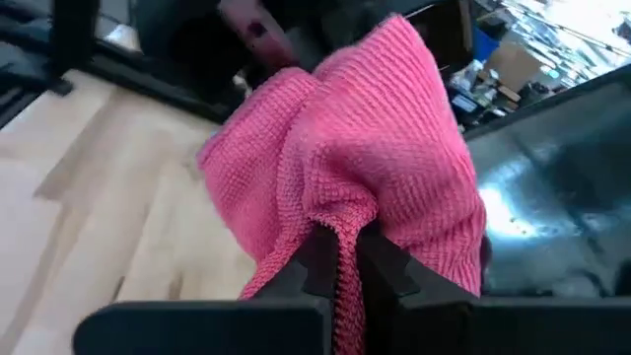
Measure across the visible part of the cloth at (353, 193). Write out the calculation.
Real size ≈ 7.9 cm
Opposite edges: (235, 238), (467, 151)
Size in the image = √((467 - 235)² + (238 - 151)²) = 248 px
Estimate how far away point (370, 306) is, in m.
0.073
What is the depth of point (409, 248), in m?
0.091
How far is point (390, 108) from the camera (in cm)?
9.1
